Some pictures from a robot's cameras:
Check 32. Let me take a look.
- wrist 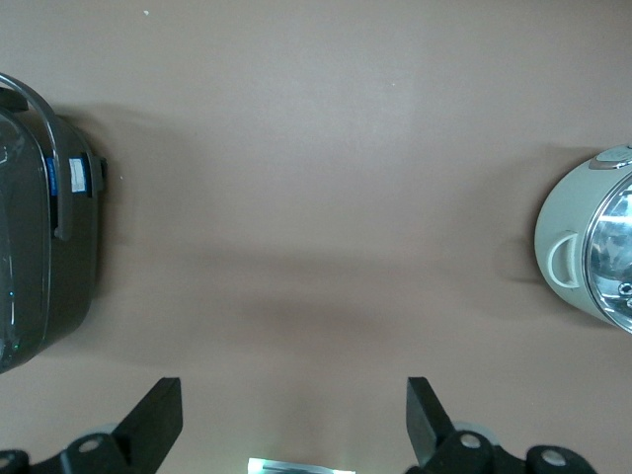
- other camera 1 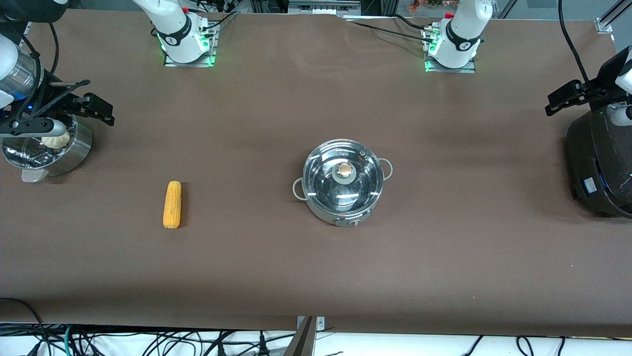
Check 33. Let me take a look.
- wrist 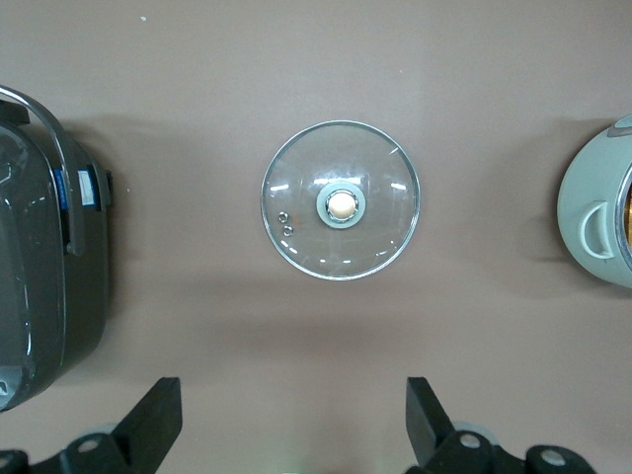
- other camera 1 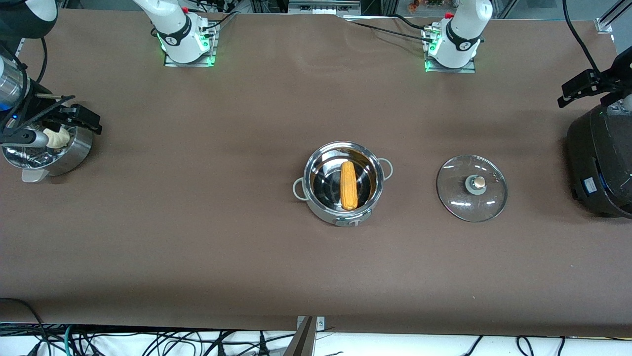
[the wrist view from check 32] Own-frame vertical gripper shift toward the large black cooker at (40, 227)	Up
